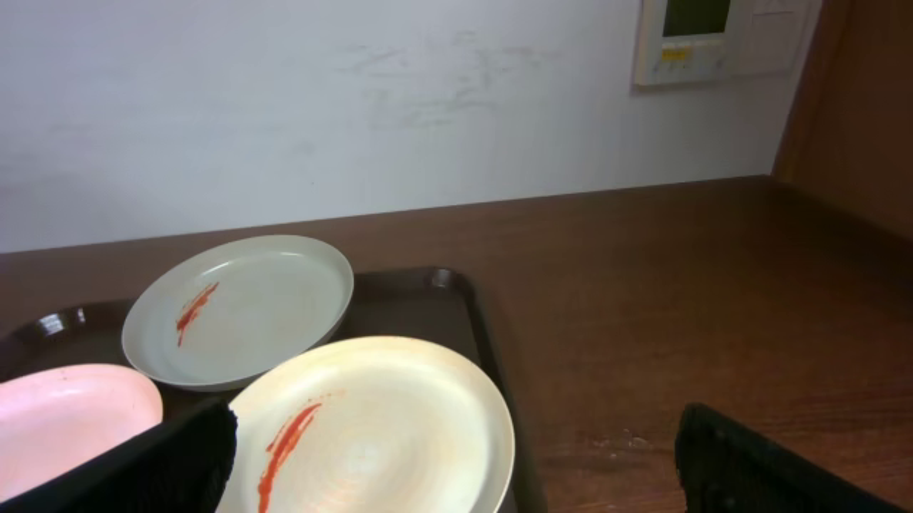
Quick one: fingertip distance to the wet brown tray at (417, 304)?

35.1 centimetres

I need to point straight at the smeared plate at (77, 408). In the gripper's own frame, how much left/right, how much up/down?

Left 27.5 centimetres / down 17.0 centimetres

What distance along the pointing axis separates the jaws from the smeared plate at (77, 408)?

18.4 centimetres

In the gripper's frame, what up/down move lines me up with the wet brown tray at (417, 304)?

Down 15.6 centimetres

